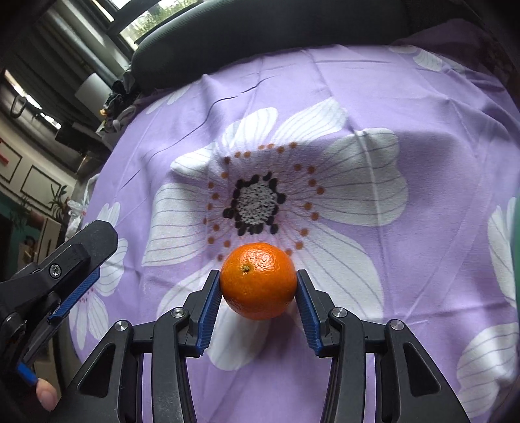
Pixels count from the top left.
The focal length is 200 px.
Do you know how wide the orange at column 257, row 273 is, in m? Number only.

0.042

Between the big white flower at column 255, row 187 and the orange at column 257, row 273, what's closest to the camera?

orange

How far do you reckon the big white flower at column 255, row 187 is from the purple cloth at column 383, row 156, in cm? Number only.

10.1

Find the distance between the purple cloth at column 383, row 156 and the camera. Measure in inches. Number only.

4.7

